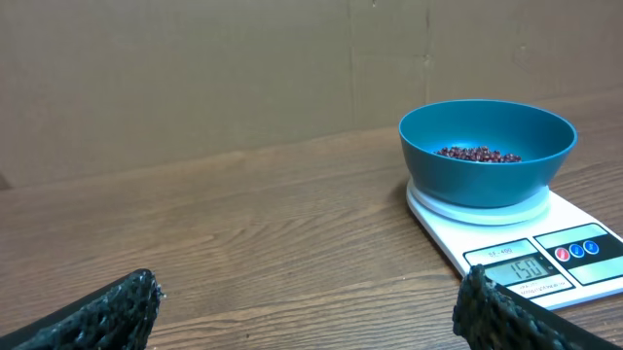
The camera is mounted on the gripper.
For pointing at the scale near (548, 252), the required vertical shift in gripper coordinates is down.
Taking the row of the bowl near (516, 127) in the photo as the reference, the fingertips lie below it.
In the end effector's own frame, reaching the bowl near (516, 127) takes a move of 24cm right, 4cm down and 29cm forward.
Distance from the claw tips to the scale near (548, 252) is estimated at 29cm.
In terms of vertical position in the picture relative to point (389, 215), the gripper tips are further down.
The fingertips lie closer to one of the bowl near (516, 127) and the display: the display.
